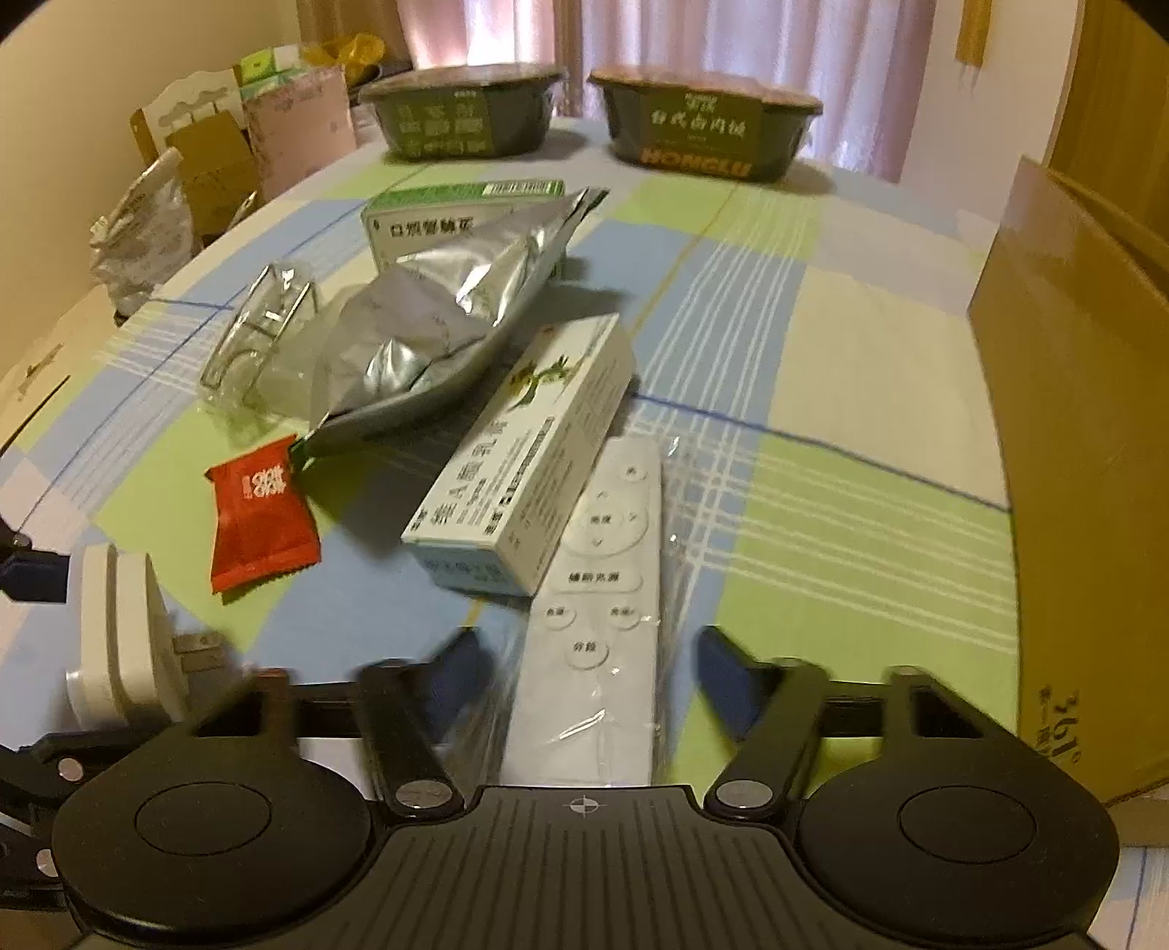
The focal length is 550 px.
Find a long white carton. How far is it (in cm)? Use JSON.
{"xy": [524, 468], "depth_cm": 17.2}
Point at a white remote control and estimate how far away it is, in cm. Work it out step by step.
Location: (599, 598)
Edges: (531, 607), (660, 614)
Size in pixels = √((660 - 531)² + (614 - 607)²) = 129 px
Actual size ≈ 3.8 cm
Depth = focal length × actual size / size in pixels = 550 × 3.8 / 129 = 16.2 cm
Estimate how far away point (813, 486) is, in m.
0.21
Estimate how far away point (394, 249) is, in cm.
28.3
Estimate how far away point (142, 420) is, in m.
0.24
